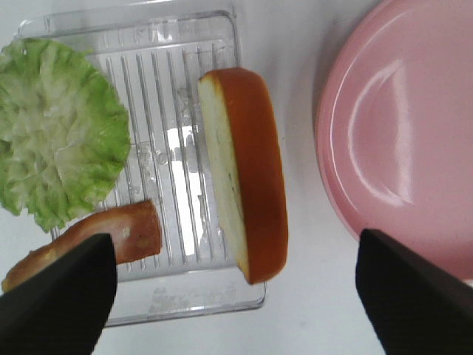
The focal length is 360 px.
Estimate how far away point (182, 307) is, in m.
0.248
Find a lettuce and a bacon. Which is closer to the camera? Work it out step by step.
Lettuce: pixel (55, 163), depth ≈ 23.6 cm
Bacon: pixel (119, 235), depth ≈ 28.0 cm
Comparison: 23.6 < 28.0
Answer: lettuce
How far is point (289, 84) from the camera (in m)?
0.271
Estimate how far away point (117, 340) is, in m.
0.296
